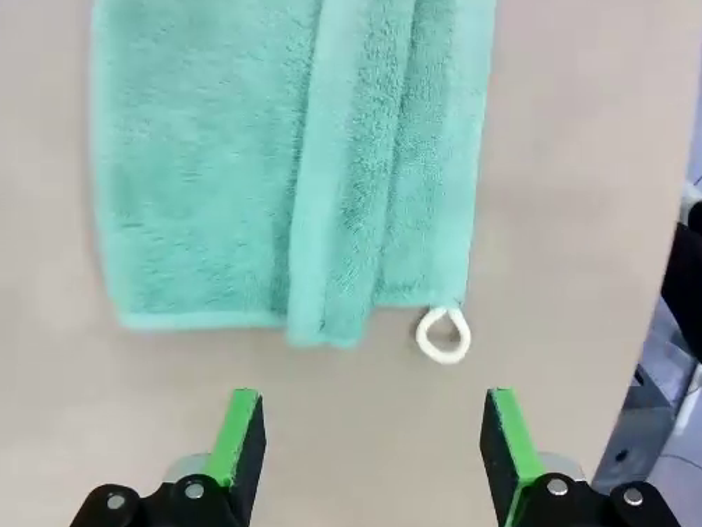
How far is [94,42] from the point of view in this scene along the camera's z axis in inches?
7.20

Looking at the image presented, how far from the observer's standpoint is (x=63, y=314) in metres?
0.222

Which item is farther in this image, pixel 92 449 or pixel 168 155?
pixel 92 449

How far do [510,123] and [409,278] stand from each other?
0.087 meters

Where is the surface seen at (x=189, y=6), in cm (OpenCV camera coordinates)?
(-6.7, -10.7, 18.4)

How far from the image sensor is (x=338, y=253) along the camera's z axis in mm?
226

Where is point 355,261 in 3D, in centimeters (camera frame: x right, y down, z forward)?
(0.2, -0.1, 22.7)

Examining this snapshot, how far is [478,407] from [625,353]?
4.00 inches

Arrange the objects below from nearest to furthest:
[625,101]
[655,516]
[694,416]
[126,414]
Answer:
1. [655,516]
2. [625,101]
3. [126,414]
4. [694,416]

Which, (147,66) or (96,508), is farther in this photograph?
(147,66)

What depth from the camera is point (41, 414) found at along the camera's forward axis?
238 mm

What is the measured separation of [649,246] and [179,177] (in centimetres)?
25.0

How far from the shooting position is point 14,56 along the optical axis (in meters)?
0.178

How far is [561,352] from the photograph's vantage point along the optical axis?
0.883ft

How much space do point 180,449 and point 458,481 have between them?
16.9cm

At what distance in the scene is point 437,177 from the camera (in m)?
0.224

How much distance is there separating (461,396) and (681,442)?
1906 millimetres

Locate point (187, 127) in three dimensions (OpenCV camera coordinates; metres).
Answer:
(-0.069, -0.058, 0.202)

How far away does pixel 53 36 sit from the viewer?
178mm

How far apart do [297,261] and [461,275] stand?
0.080 m

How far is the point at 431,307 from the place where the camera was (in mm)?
249

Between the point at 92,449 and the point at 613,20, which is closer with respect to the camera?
the point at 613,20

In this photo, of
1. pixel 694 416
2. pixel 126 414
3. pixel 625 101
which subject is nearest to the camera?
pixel 625 101
